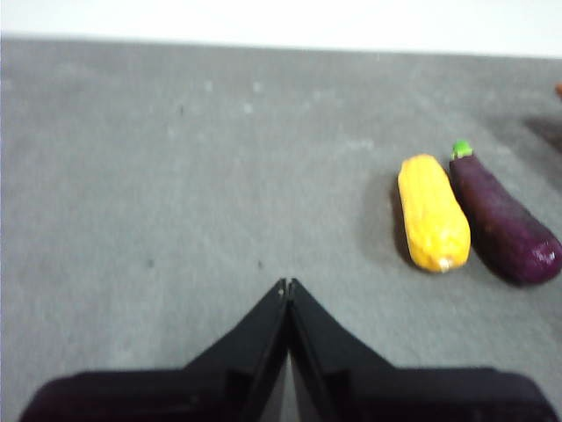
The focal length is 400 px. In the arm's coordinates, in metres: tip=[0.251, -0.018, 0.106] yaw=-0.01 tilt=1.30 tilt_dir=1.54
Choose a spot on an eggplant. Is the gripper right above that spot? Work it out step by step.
Eggplant: pixel (504, 221)
Where the gripper would land: below the image
Gap right in the image ≈ 0.157 m
Gap up in the image ≈ 0.131 m
Image right, in the arm's axes = (cos(yaw), sin(yaw)) = (cos(-0.01), sin(-0.01)) = (1.000, -0.010)
Image up, in the arm's axes = (-sin(yaw), cos(yaw)) = (0.010, 1.000)
Move = gap right × image right + gap up × image up = 0.157 × (1.000, -0.010) + 0.131 × (0.010, 1.000) = (0.158, 0.129) m
Target = tip + move = (0.251, -0.018) + (0.158, 0.129) = (0.409, 0.111) m
Length of the move = √(0.158² + 0.129²) = 0.204 m
Lined up (within 0.02 m)? 0.204 ≥ 0.02, so no
